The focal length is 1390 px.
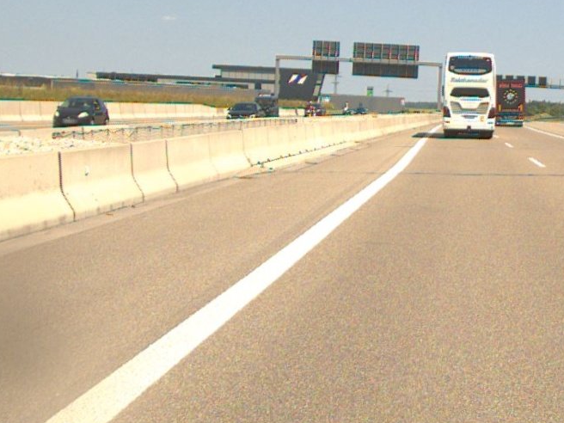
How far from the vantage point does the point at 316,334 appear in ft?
31.8

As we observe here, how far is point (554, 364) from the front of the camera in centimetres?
843

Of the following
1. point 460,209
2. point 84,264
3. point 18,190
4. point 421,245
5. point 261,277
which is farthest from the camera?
point 460,209

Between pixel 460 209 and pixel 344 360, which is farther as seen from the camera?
pixel 460 209

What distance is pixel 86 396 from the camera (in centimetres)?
768

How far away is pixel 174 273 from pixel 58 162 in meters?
5.53

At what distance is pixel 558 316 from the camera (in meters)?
10.3

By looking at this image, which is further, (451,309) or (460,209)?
(460,209)

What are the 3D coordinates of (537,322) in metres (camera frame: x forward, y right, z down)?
(10.11, 1.86, 0.79)

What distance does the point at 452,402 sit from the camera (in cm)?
727

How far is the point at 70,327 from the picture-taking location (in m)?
10.1

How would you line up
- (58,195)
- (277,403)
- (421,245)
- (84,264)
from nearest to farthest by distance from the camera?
(277,403), (84,264), (421,245), (58,195)

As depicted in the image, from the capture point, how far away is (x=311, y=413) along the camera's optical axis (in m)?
7.20

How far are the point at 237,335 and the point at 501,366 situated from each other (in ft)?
6.58

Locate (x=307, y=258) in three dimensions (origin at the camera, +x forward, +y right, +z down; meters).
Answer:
(14.40, 0.26, 0.45)

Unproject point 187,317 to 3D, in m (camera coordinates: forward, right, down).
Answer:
(10.40, -0.67, 0.73)

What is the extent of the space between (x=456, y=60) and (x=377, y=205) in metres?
44.8

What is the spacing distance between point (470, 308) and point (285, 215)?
29.3ft

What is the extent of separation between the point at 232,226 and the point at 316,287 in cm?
598

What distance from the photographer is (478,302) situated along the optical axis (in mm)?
11136

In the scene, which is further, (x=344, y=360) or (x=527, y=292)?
(x=527, y=292)

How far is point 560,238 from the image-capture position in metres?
16.4

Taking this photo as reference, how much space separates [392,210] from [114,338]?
453 inches
